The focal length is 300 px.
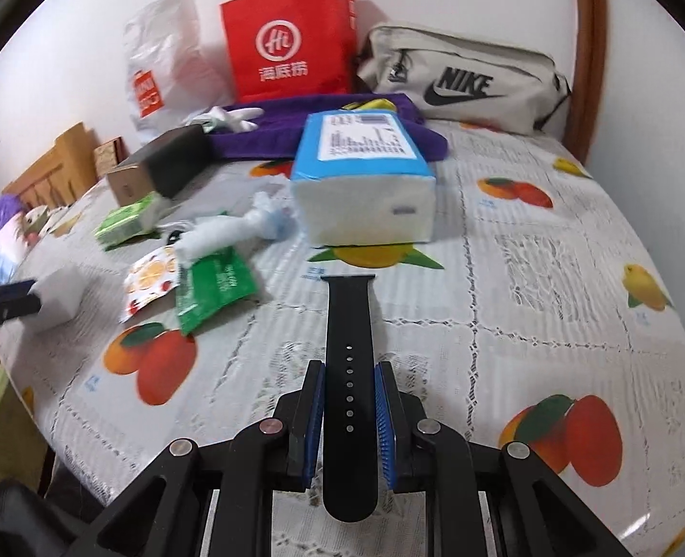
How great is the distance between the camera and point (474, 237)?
20.4 centimetres

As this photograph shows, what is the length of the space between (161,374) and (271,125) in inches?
16.61

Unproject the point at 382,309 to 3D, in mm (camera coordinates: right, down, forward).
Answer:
(22, 17, 162)

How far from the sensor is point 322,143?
0.20 metres

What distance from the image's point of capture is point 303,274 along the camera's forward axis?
18.7cm

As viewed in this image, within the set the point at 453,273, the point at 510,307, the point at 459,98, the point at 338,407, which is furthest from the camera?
the point at 459,98

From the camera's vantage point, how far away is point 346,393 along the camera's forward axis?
0.371ft

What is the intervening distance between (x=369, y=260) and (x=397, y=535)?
158 millimetres

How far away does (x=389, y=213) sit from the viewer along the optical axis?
0.19 m

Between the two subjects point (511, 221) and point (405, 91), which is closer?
point (511, 221)

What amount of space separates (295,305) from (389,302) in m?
0.05

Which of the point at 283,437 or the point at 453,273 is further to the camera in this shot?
the point at 453,273

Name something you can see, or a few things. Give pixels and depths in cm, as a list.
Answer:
- black watch strap (348, 314): 14.9 cm
- blue tissue pack (363, 179): 17.1 cm
- rolled white cloth (228, 232): 19.3 cm

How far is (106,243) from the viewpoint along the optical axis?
0.23 m

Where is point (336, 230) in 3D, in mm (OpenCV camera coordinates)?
(-4, -32, 199)

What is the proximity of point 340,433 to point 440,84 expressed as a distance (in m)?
0.49

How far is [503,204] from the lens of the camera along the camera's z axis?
0.24 m

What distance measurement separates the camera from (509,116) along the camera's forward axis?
384mm
